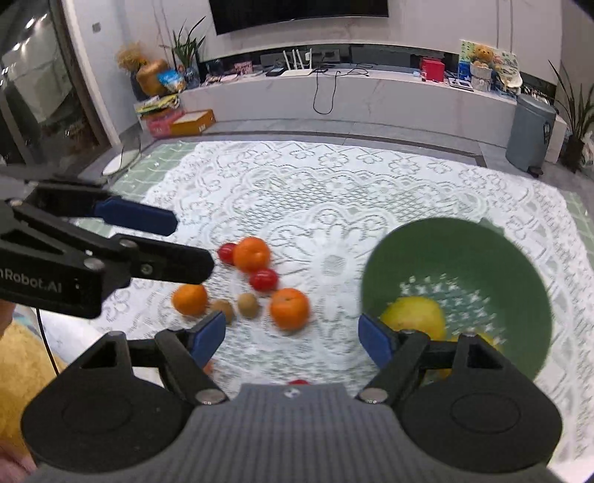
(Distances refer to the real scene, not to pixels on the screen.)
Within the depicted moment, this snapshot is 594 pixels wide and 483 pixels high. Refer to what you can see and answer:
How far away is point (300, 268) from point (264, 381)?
0.15 m

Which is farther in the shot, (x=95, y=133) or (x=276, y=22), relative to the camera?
(x=95, y=133)

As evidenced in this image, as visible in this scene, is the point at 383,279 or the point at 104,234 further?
the point at 104,234

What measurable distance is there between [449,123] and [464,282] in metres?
1.52

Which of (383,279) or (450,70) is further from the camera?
(450,70)

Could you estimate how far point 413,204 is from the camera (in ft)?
1.35

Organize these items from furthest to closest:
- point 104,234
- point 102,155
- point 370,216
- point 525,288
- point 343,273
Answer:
point 102,155
point 104,234
point 370,216
point 343,273
point 525,288

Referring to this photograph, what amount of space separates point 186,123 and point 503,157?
7.151 feet

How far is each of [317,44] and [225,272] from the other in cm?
183.6

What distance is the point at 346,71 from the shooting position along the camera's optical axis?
1.50 m

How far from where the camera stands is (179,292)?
0.31m

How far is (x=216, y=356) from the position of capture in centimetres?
29.0

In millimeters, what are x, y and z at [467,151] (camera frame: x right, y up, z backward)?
(990, 558, -1276)

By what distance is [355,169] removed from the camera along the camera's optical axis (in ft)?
1.64

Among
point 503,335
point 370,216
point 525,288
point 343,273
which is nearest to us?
point 525,288

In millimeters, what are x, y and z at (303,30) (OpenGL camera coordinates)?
(77, 1485, -1450)

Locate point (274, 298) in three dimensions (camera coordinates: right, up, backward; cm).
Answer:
(-1.9, -5.1, -29.4)

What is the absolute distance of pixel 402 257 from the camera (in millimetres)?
288

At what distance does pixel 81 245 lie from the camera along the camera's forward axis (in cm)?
8.6

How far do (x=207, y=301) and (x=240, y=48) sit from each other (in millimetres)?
2122

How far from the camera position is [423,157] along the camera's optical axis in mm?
505

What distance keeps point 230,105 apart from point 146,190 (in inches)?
61.94

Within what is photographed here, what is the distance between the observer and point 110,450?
3.1cm
